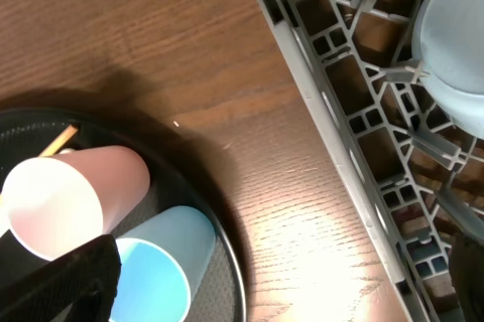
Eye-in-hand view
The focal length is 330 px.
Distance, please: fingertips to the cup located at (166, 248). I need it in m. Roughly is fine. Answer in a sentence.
From the end effector fingertips to the cup located at (166, 248) it is 0.15 m.
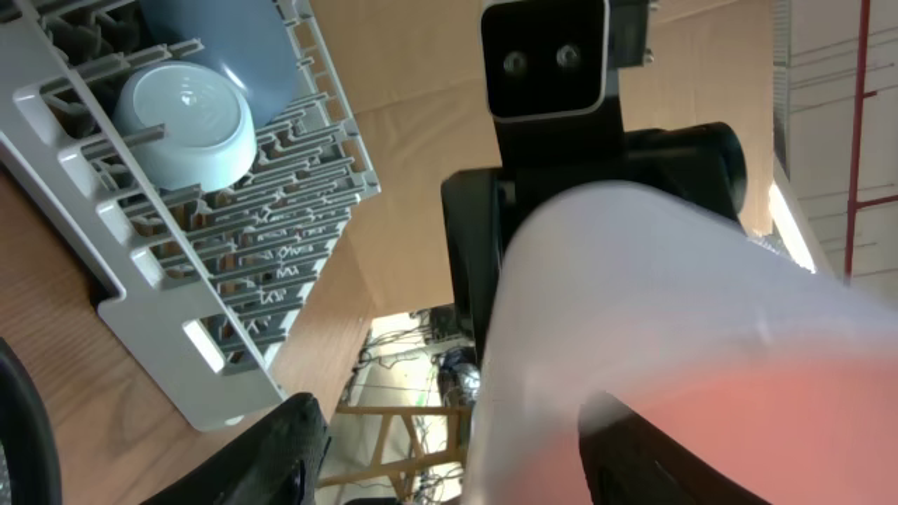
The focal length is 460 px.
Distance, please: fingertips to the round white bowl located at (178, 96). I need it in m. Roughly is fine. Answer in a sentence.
From the end effector fingertips to the round white bowl it is 0.41 m.
